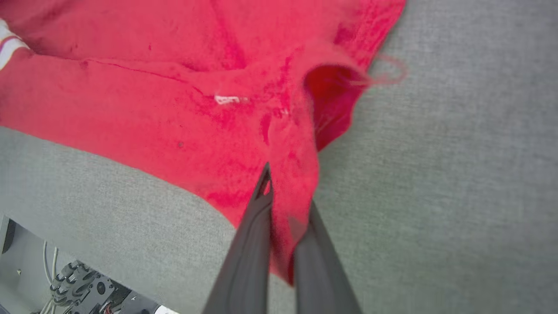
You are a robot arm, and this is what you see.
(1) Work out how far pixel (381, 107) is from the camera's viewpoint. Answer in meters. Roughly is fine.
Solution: 0.12 meters
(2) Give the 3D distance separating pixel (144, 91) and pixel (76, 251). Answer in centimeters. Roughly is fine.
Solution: 16 centimeters
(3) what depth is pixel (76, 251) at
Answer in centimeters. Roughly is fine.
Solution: 19 centimeters
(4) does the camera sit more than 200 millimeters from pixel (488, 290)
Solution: no
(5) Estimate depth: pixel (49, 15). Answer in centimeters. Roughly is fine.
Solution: 19 centimeters
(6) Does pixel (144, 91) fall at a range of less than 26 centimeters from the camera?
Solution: yes
